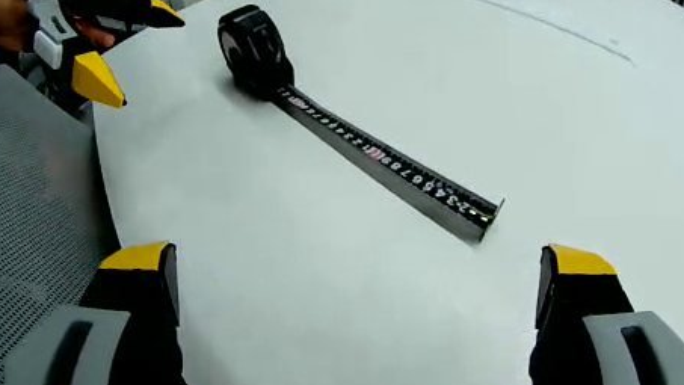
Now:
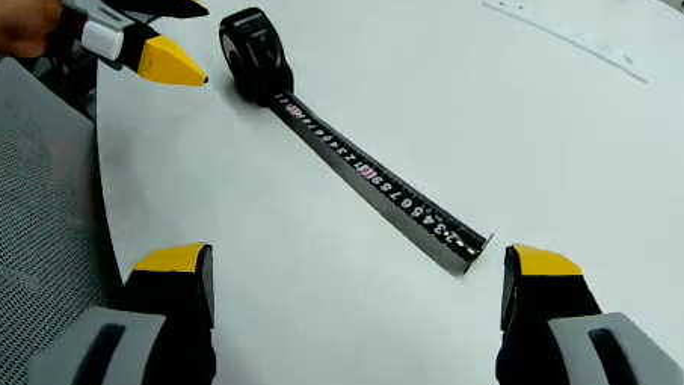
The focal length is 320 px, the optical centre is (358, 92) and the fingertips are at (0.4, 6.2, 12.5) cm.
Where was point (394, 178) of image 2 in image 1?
[403, 158]
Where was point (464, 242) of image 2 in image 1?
[477, 210]
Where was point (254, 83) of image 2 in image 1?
[254, 79]
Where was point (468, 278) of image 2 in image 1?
[484, 246]
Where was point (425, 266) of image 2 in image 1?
[437, 236]
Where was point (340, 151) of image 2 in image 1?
[346, 137]
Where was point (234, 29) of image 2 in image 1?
[234, 25]
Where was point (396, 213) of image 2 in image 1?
[407, 189]
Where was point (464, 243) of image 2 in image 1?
[477, 211]
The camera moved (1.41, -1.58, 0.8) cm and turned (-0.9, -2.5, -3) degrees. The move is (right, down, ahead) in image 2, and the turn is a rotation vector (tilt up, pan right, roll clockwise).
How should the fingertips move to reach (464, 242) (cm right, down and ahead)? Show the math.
Same point in image 1: (477, 210)
Lens distortion: too large to triangulate
Depth by eye ≈ 17.8 cm
Right of the camera ≈ 6.6 cm
Down from the camera ≈ 9.4 cm
From the fingertips = (right, down, depth) - fingertips = (6.6, 9.4, 17.8) - (0.4, 6.2, 12.5) = (6.2, 3.2, 5.3) cm
If I closed now, would that point be between the fingertips? no
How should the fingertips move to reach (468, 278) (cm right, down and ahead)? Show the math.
Same point in image 1: (484, 246)
Lens distortion: too large to triangulate
Depth by eye ≈ 17.1 cm
Right of the camera ≈ 7.0 cm
Down from the camera ≈ 11.9 cm
From the fingertips = (right, down, depth) - fingertips = (7.0, 11.9, 17.1) - (0.4, 6.2, 12.5) = (6.6, 5.7, 4.6) cm
If I closed now, would that point be between the fingertips? no
